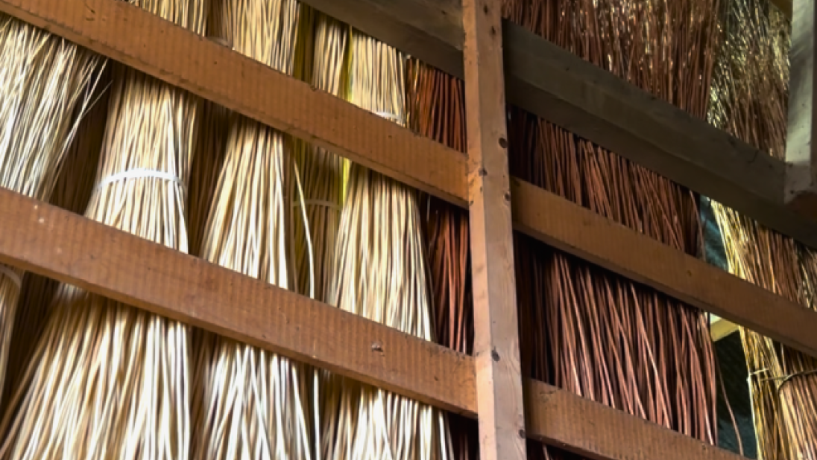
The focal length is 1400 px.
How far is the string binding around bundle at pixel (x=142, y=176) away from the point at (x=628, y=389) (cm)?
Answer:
Around 162 cm, point to point.
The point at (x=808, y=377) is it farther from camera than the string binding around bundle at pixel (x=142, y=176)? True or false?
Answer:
True.
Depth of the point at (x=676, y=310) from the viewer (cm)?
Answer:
About 458 cm from the camera.
